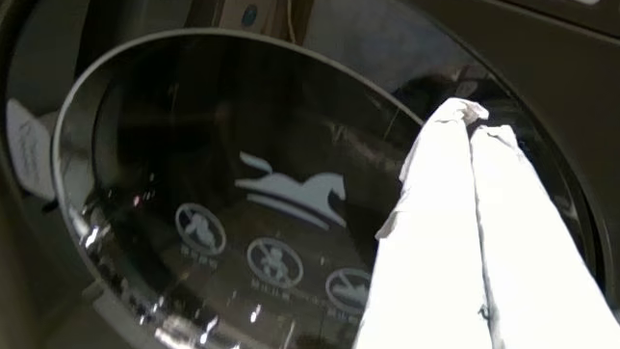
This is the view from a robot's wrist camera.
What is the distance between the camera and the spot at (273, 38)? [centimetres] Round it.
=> Around 37 cm.
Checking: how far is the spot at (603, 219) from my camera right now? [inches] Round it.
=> 14 in from the camera.
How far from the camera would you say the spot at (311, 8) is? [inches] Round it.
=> The spot at (311, 8) sits about 14 in away.
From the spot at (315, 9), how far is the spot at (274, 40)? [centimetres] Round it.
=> About 4 cm.
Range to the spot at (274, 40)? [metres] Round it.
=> I'd say 0.37 m.
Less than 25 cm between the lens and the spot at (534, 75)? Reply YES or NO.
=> NO
